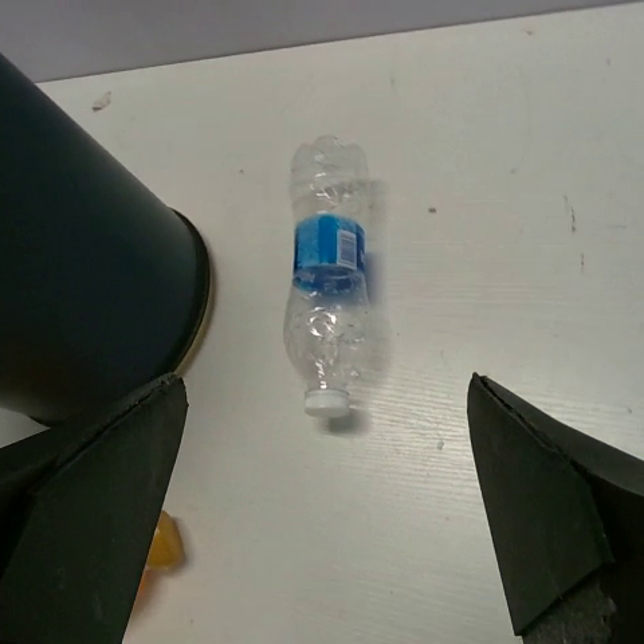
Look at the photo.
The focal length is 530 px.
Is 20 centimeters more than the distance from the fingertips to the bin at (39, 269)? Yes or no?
No.
